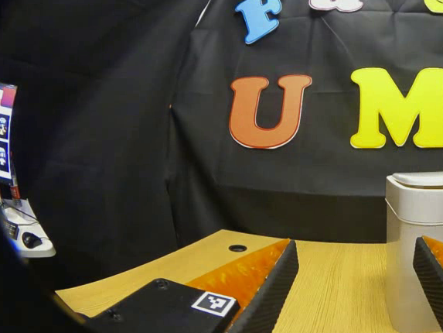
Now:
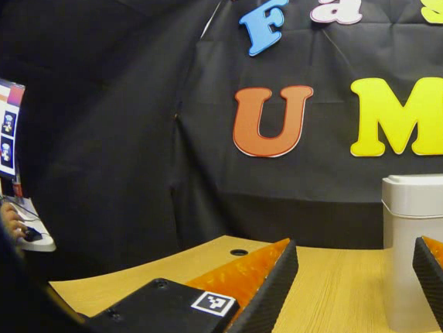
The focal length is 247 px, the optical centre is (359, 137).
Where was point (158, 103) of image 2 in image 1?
[152, 95]
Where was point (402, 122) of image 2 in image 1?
[403, 114]
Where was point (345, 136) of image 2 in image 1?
[345, 127]
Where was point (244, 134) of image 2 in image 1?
[241, 124]
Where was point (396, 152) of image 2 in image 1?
[397, 145]
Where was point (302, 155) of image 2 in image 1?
[301, 146]
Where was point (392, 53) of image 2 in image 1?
[394, 43]
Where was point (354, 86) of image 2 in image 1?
[354, 76]
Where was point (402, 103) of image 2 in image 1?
[403, 94]
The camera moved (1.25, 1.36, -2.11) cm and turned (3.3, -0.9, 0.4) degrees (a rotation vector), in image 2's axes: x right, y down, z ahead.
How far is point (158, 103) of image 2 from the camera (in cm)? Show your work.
In image 1: (152, 95)
Lens distortion: too large to triangulate
Estimated depth ≈ 63.3 cm
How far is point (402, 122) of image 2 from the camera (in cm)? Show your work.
In image 1: (403, 114)
Lens distortion: small
With the camera's turn undone = (403, 114) rotated by (-3.3, 0.9, -0.4) degrees = (407, 128)
Disparity in y = 128 - 122 = 6 px, too small to triangulate
Estimated depth ≈ 76.4 cm
